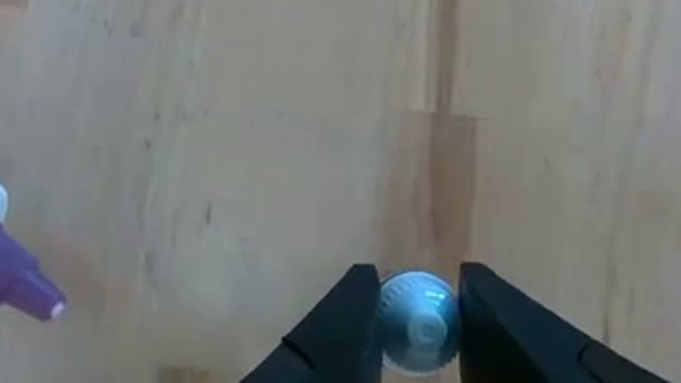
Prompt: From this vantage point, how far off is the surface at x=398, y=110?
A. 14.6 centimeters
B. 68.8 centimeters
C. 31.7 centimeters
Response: A.

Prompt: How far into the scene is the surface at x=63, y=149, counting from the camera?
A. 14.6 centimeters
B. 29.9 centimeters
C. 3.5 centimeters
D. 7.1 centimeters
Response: A.

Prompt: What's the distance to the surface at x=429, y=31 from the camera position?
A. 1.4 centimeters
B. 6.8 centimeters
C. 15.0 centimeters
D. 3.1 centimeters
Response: C.

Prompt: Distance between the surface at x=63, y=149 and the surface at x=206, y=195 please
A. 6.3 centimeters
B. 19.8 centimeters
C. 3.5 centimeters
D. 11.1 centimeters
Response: C.

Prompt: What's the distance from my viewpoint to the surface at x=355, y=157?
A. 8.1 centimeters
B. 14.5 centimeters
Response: B.

